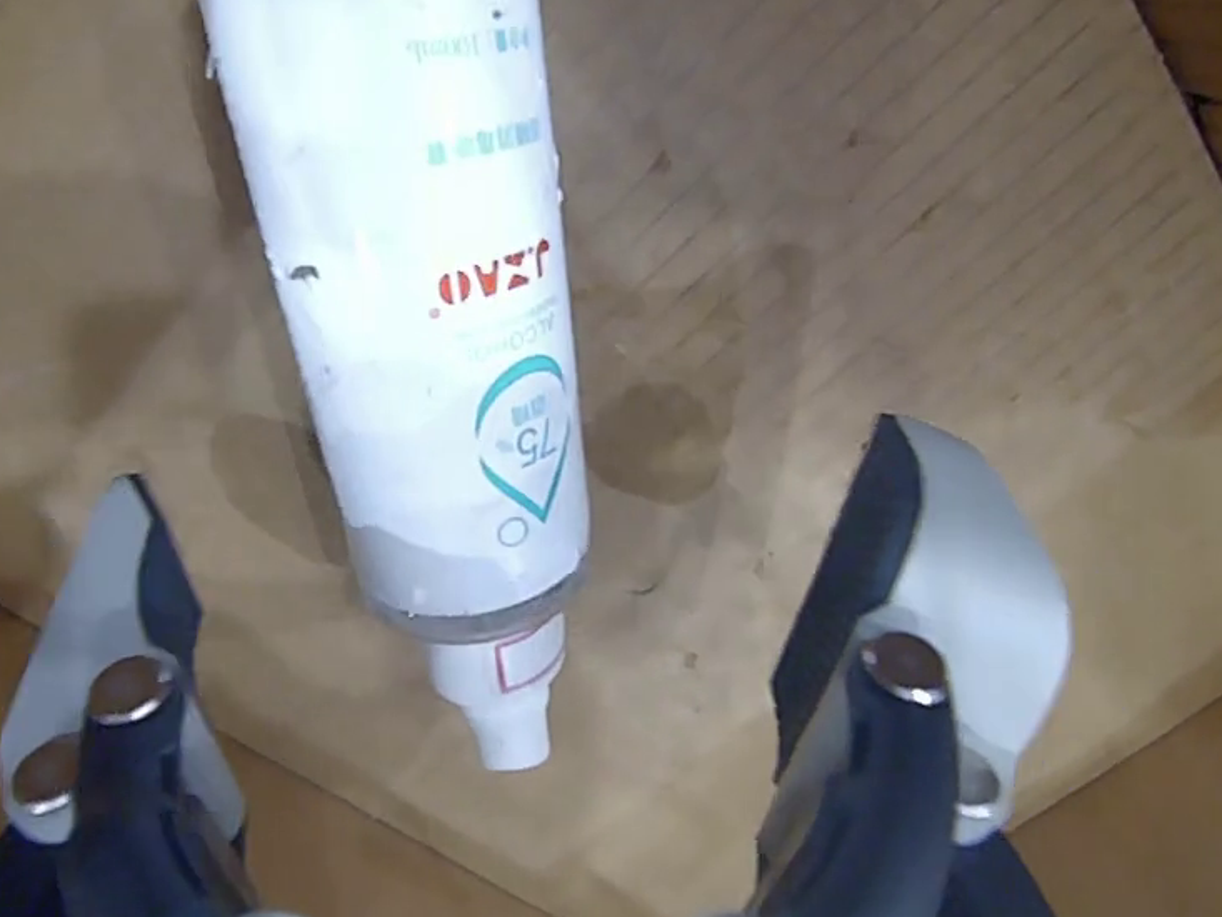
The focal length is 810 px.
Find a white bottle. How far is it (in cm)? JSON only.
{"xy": [404, 267], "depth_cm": 10.5}
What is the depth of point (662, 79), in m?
0.133
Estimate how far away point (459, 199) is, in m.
0.103
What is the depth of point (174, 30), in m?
0.124
